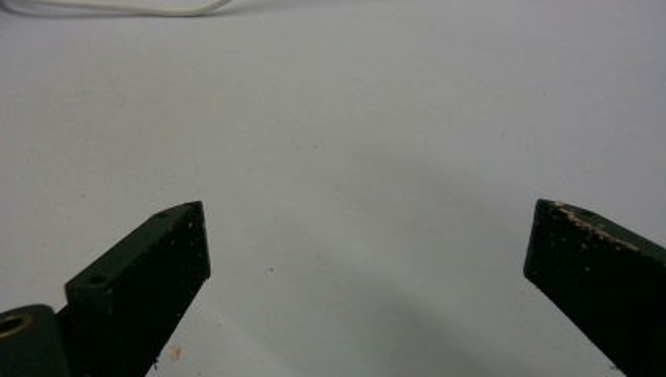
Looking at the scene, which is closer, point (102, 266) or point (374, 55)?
point (102, 266)

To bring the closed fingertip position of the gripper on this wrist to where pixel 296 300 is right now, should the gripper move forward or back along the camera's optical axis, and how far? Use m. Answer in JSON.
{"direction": "forward", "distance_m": 0.029}

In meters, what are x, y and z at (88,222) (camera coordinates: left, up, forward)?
(0.121, -0.017, 0.168)

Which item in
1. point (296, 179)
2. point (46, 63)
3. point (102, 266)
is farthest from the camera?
point (46, 63)

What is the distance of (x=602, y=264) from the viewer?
0.236 ft

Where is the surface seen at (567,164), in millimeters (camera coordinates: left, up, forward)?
(-127, 13, 183)

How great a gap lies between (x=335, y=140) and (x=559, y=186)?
12.0 centimetres

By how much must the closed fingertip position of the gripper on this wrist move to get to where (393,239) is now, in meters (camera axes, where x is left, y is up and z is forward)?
(-0.019, -0.017, 0.045)

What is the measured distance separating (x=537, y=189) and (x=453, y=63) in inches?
4.48

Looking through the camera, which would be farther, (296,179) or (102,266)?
(296,179)

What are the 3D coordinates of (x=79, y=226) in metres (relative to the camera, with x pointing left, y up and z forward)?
(0.124, -0.019, 0.166)

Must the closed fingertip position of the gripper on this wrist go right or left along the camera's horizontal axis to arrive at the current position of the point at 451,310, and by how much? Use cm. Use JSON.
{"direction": "right", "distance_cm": 3.9}

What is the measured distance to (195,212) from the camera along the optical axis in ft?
0.279

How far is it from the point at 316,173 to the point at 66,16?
293 millimetres

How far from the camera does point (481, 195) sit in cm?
17.1

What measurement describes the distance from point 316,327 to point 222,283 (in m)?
0.045

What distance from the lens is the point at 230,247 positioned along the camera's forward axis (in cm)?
15.8

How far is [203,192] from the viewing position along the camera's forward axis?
177 mm

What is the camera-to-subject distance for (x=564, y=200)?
168mm

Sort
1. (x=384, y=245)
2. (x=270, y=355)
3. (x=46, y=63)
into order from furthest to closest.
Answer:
(x=46, y=63) > (x=384, y=245) > (x=270, y=355)

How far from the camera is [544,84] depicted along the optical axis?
0.736 feet

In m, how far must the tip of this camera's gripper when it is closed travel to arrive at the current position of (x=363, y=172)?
0.073

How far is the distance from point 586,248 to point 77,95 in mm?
288

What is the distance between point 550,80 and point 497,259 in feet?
0.485

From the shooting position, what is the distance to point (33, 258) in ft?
0.513

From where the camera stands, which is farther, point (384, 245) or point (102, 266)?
point (384, 245)

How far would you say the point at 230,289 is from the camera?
145mm
